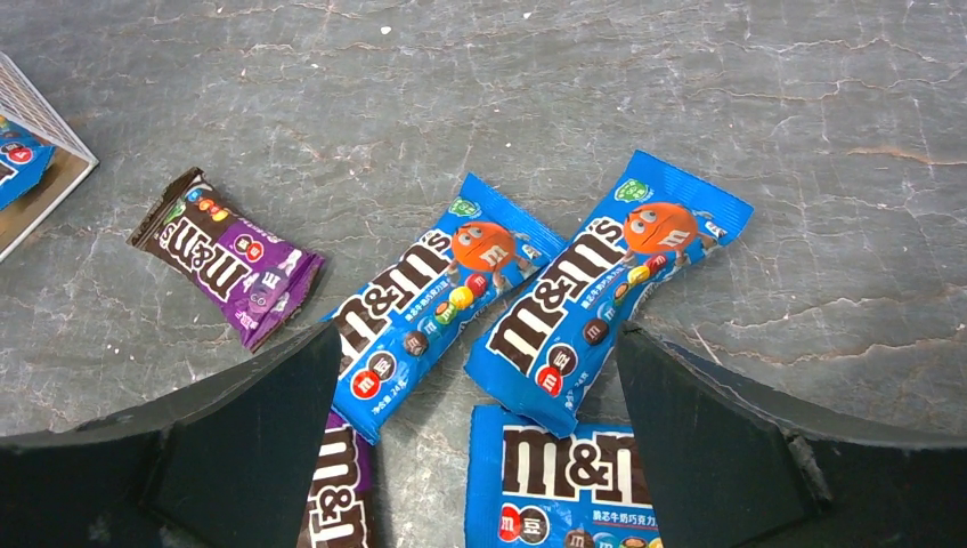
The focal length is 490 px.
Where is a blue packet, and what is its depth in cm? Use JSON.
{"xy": [666, 217], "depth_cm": 22.3}
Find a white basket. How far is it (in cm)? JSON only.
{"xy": [25, 107], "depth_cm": 33.4}
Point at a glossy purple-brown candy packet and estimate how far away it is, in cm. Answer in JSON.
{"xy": [336, 518], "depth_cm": 20.8}
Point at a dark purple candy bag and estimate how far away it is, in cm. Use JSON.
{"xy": [253, 273], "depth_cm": 26.7}
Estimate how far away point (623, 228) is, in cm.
22.4
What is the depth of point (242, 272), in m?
0.269
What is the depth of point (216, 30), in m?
0.380
